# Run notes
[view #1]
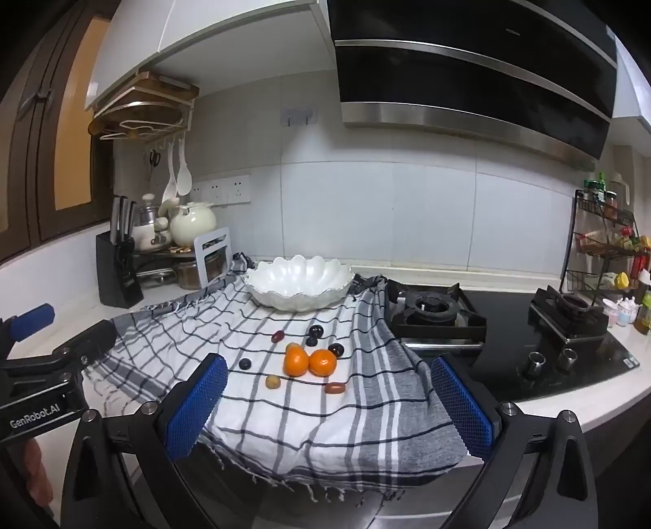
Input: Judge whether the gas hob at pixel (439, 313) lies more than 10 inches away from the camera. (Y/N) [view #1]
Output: Y
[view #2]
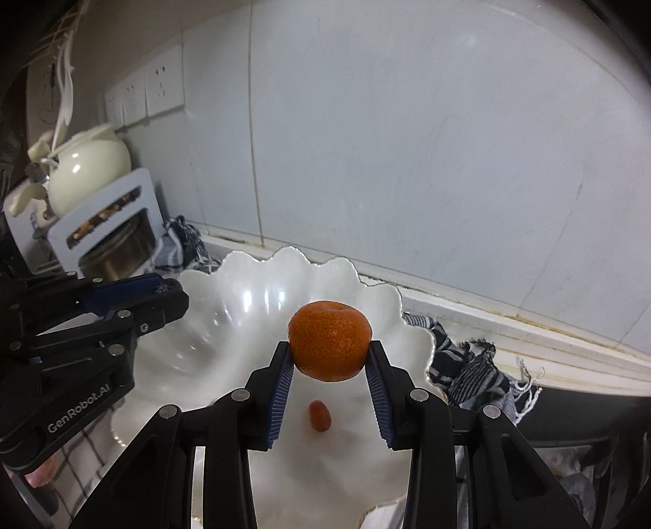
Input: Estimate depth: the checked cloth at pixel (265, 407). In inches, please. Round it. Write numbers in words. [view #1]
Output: twelve inches
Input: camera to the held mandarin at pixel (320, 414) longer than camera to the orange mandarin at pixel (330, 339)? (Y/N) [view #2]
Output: Y
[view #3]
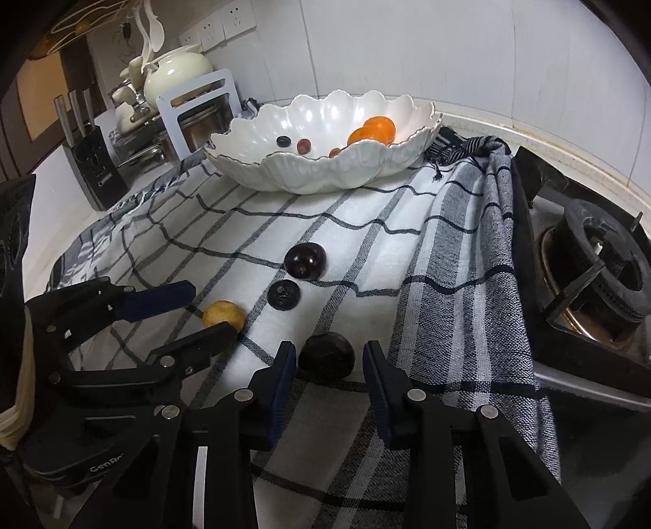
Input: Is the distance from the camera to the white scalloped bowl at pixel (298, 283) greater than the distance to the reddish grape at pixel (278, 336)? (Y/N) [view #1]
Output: Y
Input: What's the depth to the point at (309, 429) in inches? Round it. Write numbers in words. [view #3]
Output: four inches
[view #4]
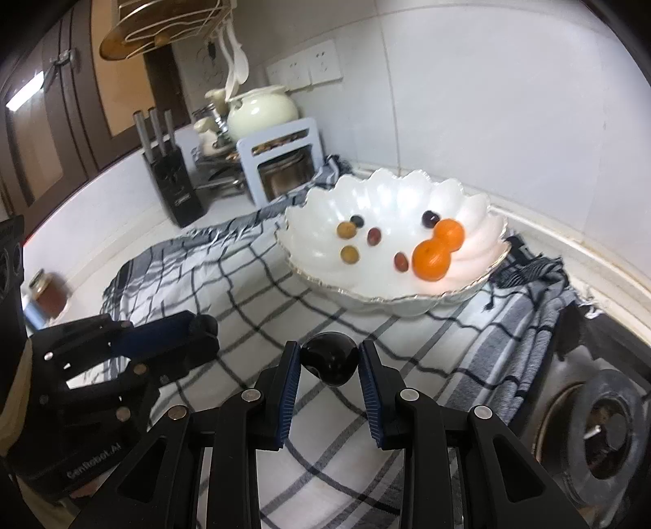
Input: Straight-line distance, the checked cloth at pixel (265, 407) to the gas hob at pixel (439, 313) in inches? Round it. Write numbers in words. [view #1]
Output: fourteen inches
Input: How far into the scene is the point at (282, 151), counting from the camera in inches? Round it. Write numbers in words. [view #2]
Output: nine inches
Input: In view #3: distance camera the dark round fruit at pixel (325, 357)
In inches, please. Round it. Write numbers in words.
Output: four inches
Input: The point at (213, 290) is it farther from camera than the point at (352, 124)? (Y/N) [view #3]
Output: N
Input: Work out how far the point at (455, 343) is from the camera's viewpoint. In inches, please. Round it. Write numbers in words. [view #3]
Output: five inches
